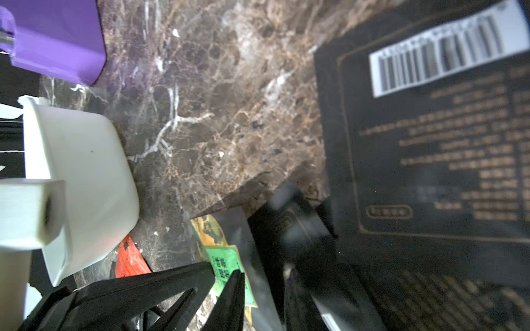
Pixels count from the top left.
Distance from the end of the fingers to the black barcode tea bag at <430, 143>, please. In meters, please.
0.090 m
